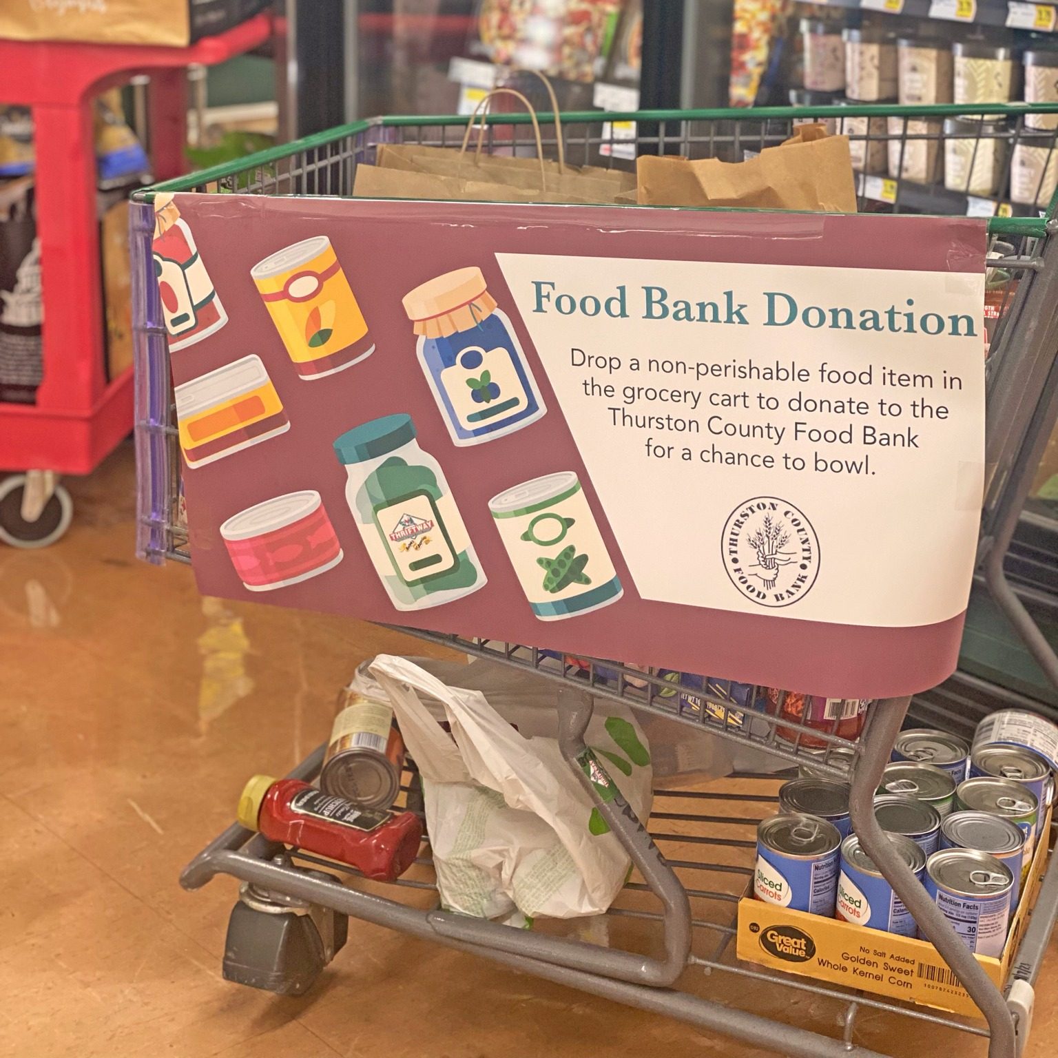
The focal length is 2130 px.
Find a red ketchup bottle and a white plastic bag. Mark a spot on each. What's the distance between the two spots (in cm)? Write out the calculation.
Red ketchup bottle: pixel (331, 826), depth ≈ 232.6 cm
White plastic bag: pixel (514, 801), depth ≈ 220.7 cm
Offset across the image ≈ 20.6 cm
Depth offset = 232.6 - 220.7 = 11.9 cm
Distance = √(offset across the image² + depth offset²) = √(20.6² + 11.9²) = 23.8 cm
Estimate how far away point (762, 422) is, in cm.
186.5
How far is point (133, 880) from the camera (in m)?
2.577
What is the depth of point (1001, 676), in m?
2.906
